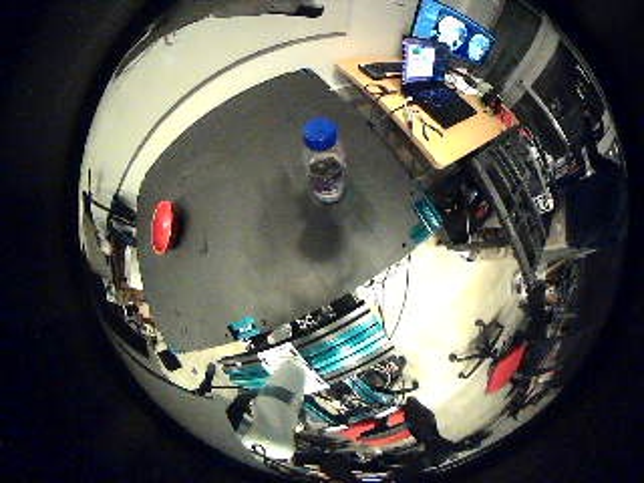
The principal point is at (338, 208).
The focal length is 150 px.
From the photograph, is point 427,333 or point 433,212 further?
point 427,333

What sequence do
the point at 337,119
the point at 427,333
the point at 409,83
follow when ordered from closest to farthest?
1. the point at 337,119
2. the point at 409,83
3. the point at 427,333

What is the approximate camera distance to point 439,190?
42.32 inches

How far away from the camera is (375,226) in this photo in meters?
0.344

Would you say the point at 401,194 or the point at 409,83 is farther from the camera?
the point at 409,83

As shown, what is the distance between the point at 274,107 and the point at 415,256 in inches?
50.10

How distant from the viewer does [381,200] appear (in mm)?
363

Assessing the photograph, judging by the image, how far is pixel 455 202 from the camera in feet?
3.611

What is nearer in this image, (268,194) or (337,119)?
(268,194)

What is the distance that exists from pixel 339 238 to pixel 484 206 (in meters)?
1.444

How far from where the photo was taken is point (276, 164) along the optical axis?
0.391 metres

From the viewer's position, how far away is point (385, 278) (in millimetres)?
1077

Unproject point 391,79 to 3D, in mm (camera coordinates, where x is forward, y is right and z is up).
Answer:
(558, 199, 580)

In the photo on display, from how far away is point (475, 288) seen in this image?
3.379ft

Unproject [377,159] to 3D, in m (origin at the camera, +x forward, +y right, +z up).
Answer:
(0.394, 0.078, 0.124)

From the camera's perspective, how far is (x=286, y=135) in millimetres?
423

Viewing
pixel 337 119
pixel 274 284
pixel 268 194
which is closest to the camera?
pixel 274 284

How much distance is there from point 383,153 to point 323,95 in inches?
13.24

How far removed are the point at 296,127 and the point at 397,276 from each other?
3.740ft

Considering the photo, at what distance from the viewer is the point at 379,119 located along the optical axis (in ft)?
3.046

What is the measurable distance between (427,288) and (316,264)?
3.728 ft

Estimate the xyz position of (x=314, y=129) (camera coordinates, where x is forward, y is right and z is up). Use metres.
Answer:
(0.173, -0.040, 0.093)

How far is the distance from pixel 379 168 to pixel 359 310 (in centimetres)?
38.8
